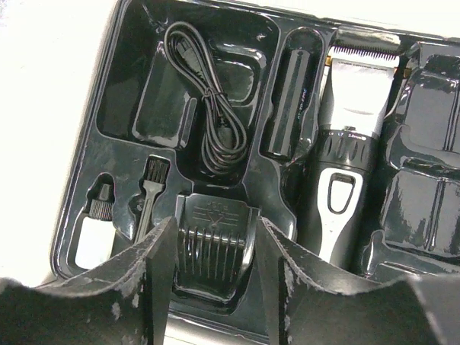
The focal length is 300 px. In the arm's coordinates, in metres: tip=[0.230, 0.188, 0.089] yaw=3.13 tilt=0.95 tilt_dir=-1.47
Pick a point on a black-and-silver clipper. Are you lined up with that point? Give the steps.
Black-and-silver clipper: at (361, 75)
Going straight down, the gripper lands at: (223, 222)
Offset right in the image ≈ 0.084 m
Offset up in the image ≈ 0.088 m
Image right, in the arm's axes = (cos(yaw), sin(yaw)) = (cos(3.13), sin(3.13)) = (-1.000, 0.012)
Image up, in the arm's axes = (-sin(yaw), cos(yaw)) = (-0.012, -1.000)
Move = offset right × image right + offset up × image up = 0.084 × (-1.000, 0.012) + 0.088 × (-0.012, -1.000) = (-0.085, -0.087) m
New position = tip + move = (0.230, 0.188) + (-0.085, -0.087) = (0.145, 0.101) m
Length of the move = √((-0.085)² + (-0.087)²) = 0.122 m
Lined up (within 0.02 m)? 0.122 ≥ 0.02, so no
